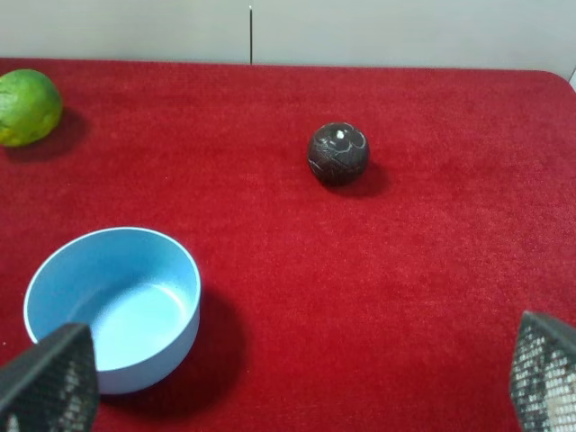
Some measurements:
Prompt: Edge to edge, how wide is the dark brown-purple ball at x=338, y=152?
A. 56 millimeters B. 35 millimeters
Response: A

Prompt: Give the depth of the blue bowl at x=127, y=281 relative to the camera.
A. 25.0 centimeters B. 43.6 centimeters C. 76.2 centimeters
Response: B

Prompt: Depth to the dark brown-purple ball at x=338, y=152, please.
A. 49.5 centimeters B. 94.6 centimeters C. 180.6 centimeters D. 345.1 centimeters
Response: A

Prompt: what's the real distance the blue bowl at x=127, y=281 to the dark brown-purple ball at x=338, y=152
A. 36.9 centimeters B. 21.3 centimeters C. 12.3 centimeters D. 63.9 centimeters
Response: B

